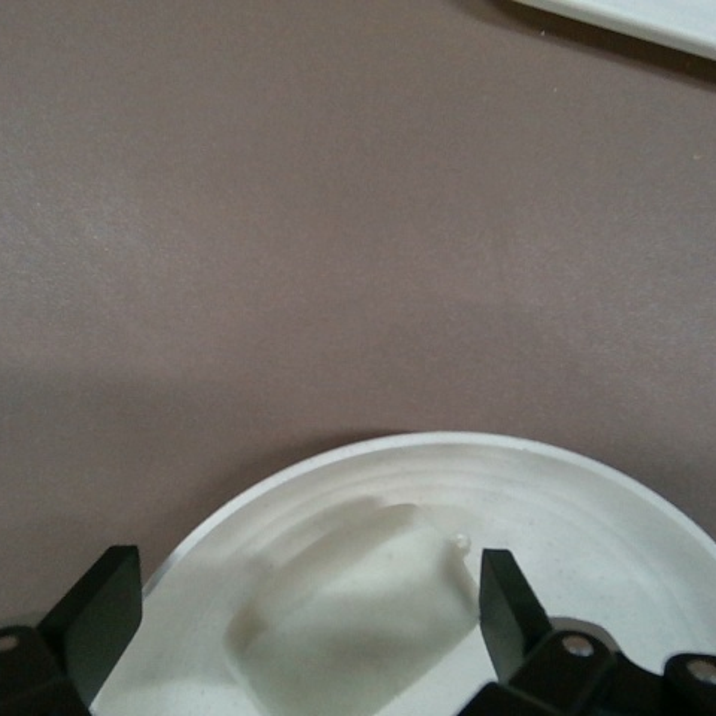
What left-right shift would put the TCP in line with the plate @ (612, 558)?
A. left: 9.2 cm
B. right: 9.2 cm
B.

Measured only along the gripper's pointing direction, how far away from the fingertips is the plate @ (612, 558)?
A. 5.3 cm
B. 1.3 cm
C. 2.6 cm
B.

